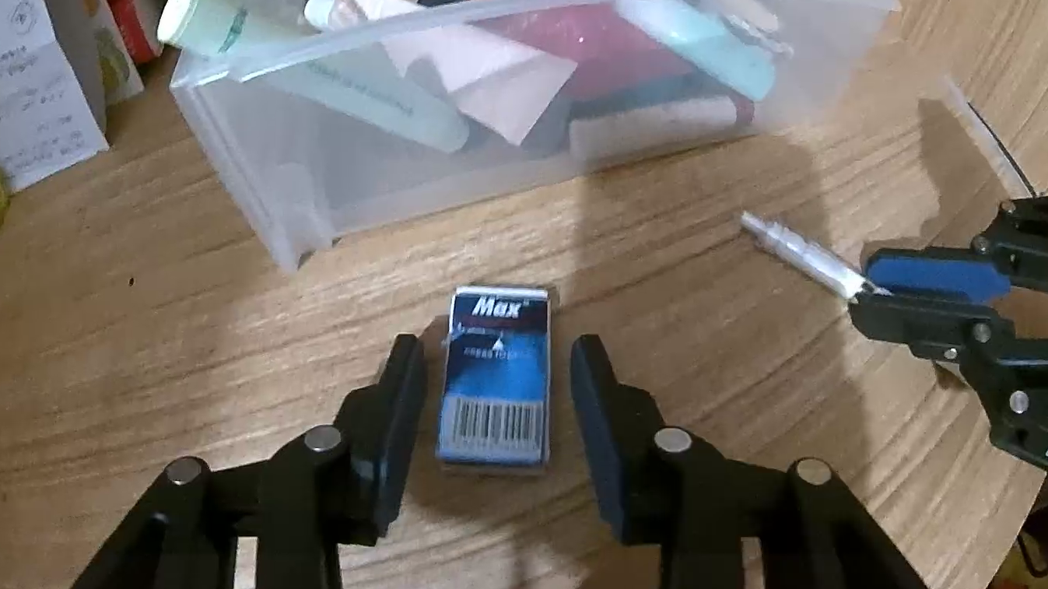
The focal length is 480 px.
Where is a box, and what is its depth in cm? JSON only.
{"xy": [497, 384], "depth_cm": 11.7}
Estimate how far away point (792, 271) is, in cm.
14.5
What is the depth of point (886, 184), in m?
0.170
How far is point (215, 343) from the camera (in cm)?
12.9
